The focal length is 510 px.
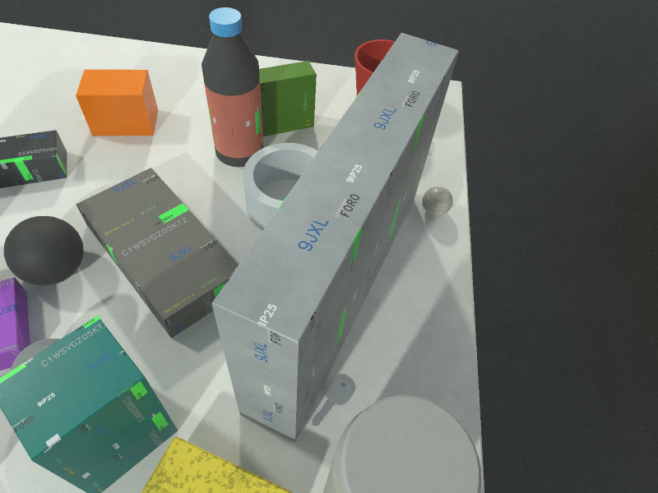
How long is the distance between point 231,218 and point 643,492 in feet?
3.320

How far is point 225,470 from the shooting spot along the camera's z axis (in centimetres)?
37.7

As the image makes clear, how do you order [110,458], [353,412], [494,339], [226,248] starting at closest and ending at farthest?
[110,458] < [353,412] < [226,248] < [494,339]

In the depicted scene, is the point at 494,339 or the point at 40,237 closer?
the point at 40,237

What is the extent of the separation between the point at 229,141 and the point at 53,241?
0.702 feet

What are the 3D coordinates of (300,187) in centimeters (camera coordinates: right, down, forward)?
(-1.9, -3.9, 33.3)

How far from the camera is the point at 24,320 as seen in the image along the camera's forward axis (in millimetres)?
465

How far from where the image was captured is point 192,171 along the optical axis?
0.601m

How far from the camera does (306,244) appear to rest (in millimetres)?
306

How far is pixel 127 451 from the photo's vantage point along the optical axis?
1.253 feet

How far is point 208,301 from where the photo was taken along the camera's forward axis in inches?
18.73

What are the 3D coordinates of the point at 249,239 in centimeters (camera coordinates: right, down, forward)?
(-8.6, -0.8, 54.8)

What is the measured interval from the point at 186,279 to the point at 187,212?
0.268 feet

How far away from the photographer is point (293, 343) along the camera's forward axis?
272mm

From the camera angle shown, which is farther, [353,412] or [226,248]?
[226,248]

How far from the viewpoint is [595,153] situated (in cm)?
159.8

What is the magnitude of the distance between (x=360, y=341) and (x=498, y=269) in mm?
922

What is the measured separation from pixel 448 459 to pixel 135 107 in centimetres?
51.5

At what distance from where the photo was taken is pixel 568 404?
3.644 ft

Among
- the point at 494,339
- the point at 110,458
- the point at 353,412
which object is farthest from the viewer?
the point at 494,339

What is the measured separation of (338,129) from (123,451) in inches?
11.29

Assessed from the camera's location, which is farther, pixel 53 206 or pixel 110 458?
pixel 53 206

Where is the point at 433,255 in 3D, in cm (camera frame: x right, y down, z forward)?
(11.3, 1.0, 55.1)
